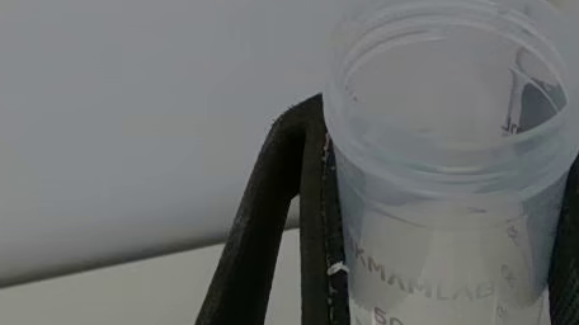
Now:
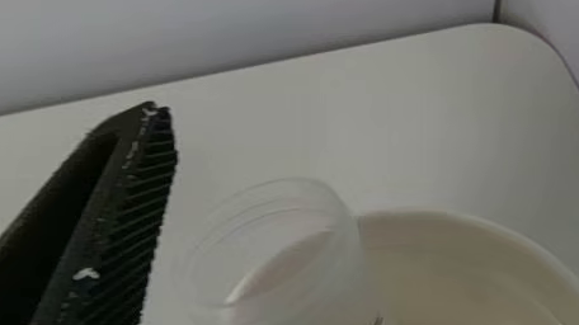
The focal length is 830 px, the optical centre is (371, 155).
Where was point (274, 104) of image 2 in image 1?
hidden
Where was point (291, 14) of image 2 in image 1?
hidden
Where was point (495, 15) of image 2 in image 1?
hidden
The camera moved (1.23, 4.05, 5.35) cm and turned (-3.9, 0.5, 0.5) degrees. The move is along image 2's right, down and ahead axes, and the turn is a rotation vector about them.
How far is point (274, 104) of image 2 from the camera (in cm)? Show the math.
In image 1: hidden, so can't triangulate
Estimated depth ≈ 30.2 cm
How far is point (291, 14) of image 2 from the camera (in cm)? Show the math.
In image 1: hidden, so can't triangulate
Estimated depth ≈ 31.8 cm
